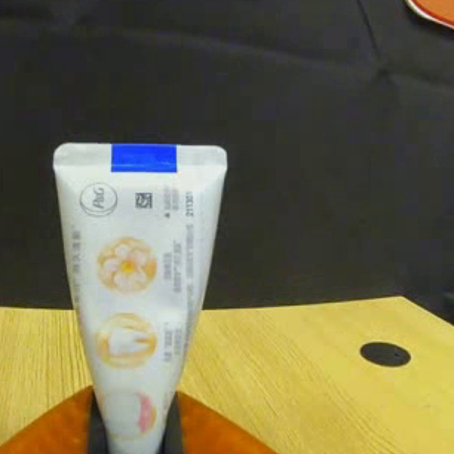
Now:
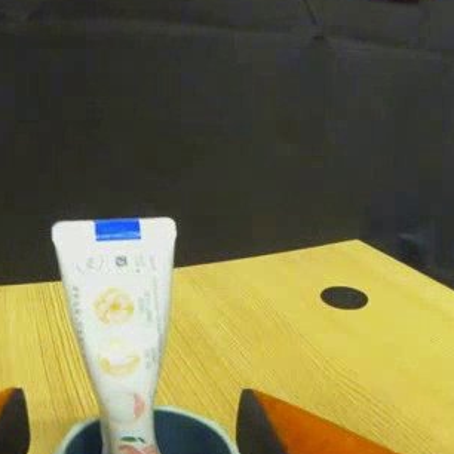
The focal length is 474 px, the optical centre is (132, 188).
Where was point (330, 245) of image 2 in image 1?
[373, 300]
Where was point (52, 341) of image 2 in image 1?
[61, 372]
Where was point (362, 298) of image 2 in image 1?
[404, 356]
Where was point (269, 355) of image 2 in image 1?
[298, 407]
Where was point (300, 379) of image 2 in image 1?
[330, 434]
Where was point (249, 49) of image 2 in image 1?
[309, 76]
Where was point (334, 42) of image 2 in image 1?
[397, 76]
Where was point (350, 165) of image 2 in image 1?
[404, 211]
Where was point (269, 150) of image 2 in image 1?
[321, 187]
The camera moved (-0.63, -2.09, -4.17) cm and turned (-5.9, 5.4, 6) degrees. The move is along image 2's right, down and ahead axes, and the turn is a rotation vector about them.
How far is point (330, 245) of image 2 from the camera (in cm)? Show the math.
Match in image 1: (373, 300)
Lens distortion: too large to triangulate
Estimated depth ≈ 66.5 cm
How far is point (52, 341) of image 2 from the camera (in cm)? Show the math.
Match in image 1: (61, 372)
Lens distortion: too large to triangulate
Estimated depth ≈ 47.4 cm
